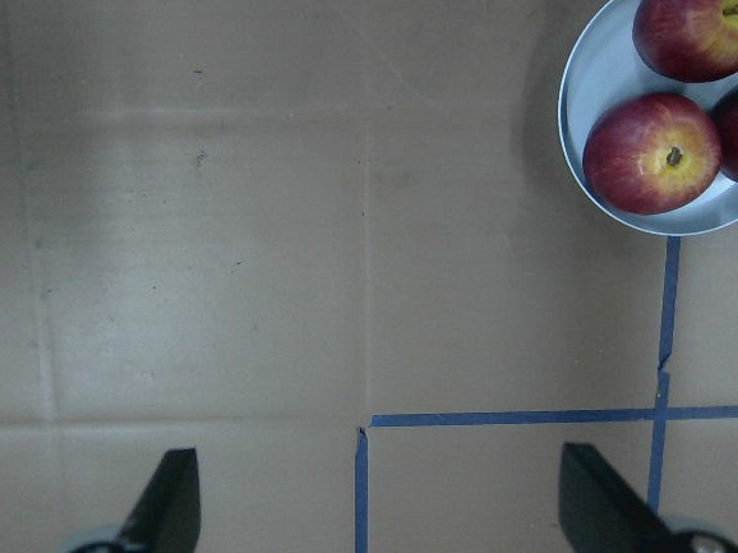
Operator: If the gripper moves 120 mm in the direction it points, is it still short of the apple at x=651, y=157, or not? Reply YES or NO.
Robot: YES
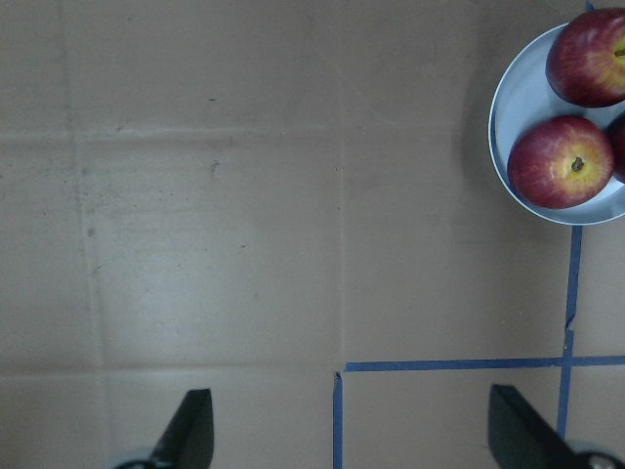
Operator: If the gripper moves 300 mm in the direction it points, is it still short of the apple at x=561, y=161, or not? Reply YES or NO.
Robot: NO
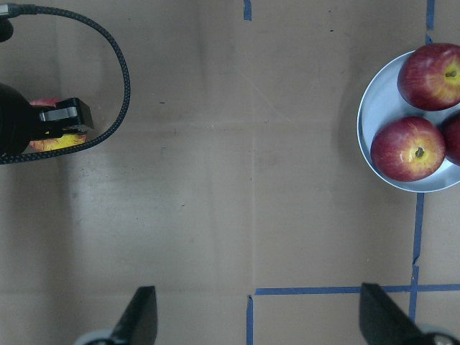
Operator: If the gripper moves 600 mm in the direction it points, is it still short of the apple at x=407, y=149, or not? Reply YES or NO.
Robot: NO
